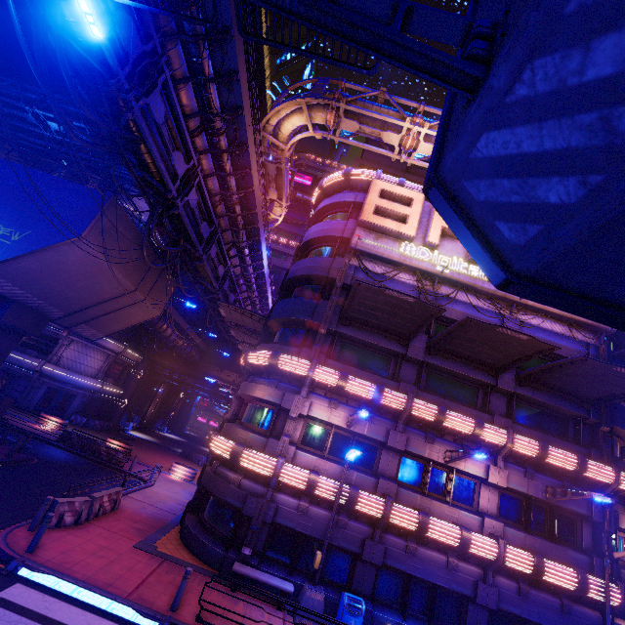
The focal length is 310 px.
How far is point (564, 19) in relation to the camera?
151 cm

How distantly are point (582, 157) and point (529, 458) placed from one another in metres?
18.1

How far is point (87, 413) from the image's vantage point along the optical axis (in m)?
36.0

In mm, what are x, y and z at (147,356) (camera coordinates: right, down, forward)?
(-21573, 5825, 40969)

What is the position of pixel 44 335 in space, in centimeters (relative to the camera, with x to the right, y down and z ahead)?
(-2890, 247, 3369)

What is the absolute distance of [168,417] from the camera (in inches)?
2197

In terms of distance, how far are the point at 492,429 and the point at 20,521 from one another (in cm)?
1996

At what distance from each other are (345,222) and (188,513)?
1873 cm

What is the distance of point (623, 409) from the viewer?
1689 cm

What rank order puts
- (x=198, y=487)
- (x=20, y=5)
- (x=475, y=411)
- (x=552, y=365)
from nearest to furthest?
(x=552, y=365), (x=475, y=411), (x=198, y=487), (x=20, y=5)

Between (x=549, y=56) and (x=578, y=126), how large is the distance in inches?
15.5

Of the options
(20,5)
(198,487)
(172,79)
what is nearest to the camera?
(172,79)

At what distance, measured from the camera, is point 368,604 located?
508 inches

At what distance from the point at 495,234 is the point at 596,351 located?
2158 cm

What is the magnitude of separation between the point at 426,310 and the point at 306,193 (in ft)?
151

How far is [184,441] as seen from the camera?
51062 mm

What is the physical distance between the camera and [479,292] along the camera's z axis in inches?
715

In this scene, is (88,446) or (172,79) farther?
(88,446)

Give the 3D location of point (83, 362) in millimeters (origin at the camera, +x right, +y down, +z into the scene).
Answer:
(-24572, 5396, 33531)

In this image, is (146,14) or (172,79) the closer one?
(146,14)

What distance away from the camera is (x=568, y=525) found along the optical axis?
15.1 metres

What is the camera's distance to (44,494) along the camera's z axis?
573 inches

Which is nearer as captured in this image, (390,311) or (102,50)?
(102,50)
